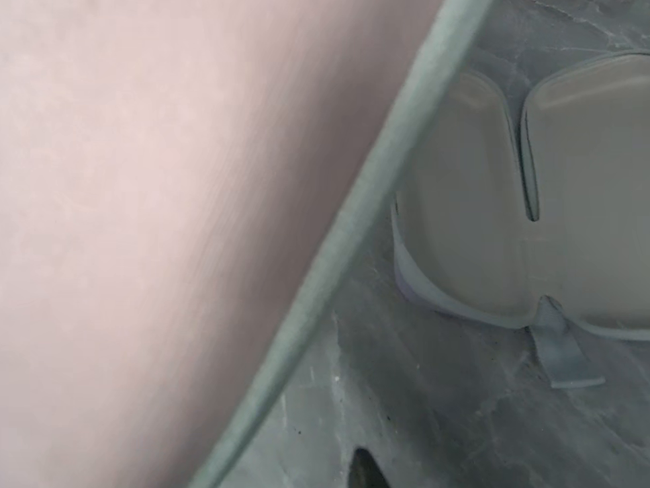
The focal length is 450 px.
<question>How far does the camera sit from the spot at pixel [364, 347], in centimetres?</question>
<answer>25.0</answer>
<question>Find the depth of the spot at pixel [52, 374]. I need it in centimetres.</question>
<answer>5.7</answer>
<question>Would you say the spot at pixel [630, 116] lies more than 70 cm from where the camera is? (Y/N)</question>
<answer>N</answer>
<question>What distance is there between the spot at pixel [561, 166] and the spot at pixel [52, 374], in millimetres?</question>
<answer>315</answer>
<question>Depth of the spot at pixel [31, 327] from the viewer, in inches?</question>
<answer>2.2</answer>
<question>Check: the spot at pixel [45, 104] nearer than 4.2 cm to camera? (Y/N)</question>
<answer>N</answer>
